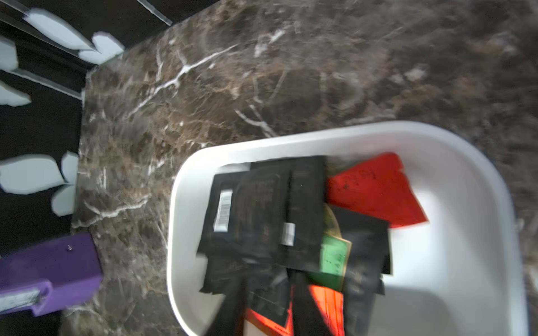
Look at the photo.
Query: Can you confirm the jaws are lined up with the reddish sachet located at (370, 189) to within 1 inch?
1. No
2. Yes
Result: 1
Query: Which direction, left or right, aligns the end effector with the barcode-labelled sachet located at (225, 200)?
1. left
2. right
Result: 1
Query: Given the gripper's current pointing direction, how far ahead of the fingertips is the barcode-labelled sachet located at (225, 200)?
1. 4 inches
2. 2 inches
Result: 1
